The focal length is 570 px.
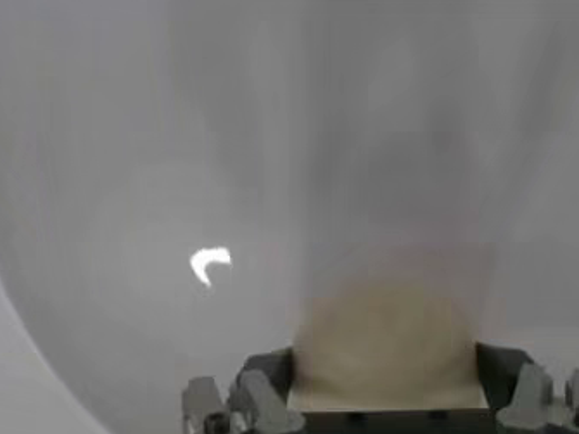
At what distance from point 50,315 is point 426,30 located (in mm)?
190

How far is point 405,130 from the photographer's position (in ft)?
0.78

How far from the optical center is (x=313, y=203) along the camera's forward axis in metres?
0.24

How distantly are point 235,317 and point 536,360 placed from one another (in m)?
0.14

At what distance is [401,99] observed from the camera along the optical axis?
237 millimetres

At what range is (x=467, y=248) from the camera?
24.3 centimetres

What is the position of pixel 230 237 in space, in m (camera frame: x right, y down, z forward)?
(-0.023, 0.009, 0.243)

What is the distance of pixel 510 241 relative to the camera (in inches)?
9.53

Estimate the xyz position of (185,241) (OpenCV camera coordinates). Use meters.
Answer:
(-0.041, 0.010, 0.242)

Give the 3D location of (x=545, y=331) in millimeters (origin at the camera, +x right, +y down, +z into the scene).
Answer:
(117, 52, 246)

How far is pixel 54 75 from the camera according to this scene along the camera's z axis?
230 millimetres

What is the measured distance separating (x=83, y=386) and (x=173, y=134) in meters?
0.11

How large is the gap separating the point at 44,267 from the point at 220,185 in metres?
0.07

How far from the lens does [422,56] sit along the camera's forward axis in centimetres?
23.4

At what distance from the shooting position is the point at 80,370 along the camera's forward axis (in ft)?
0.81

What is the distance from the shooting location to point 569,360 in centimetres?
24.6

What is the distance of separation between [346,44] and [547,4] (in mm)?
86

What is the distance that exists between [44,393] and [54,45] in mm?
143
